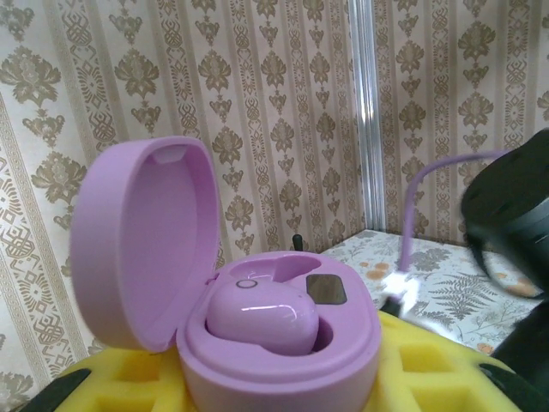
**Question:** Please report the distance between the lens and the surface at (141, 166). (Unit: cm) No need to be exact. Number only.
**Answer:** 7

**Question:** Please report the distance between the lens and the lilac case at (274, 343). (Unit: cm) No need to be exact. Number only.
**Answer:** 6

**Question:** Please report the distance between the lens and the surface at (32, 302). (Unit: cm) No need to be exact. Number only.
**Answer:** 46

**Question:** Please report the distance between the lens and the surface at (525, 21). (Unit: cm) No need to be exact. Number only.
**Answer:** 60

